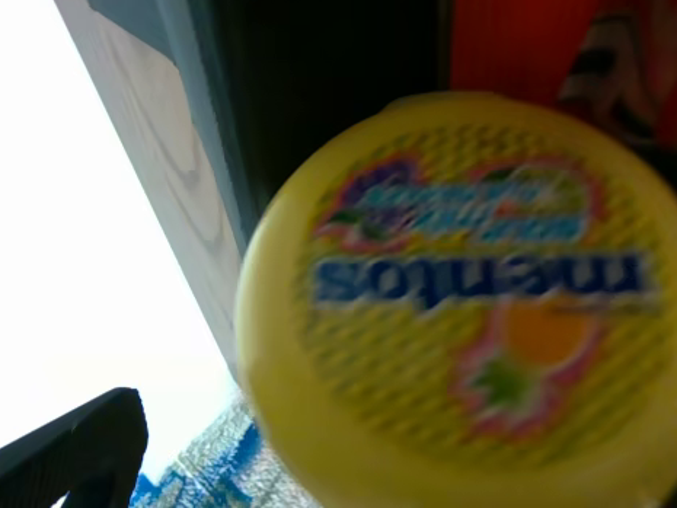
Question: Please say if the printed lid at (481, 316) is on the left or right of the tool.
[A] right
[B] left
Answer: [A] right

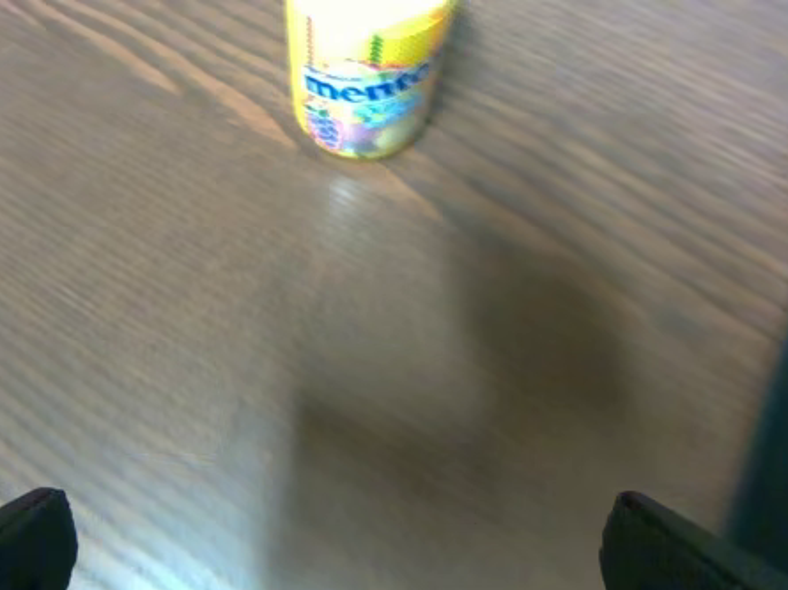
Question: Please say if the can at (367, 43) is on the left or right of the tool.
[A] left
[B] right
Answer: [B] right

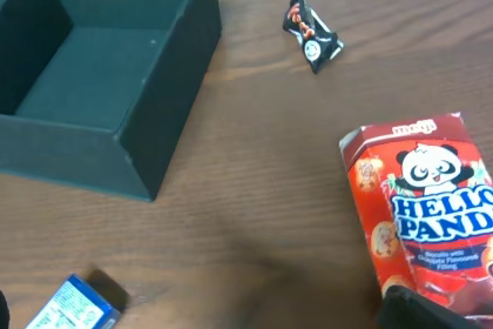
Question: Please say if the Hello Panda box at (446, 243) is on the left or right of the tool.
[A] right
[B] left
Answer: [A] right

